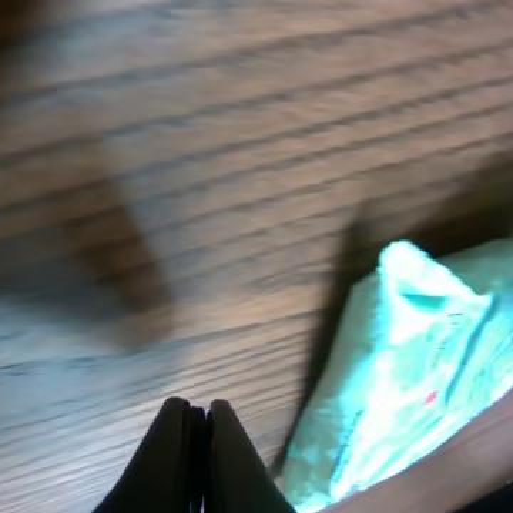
Wrist-cam up/down from the gripper's centerline toward the pale green plastic wipes packet located at (452, 321): up
lateral correction for the pale green plastic wipes packet located at (452, 321): right
the pale green plastic wipes packet located at (452, 321) axial distance ahead of gripper (inches): 0.6
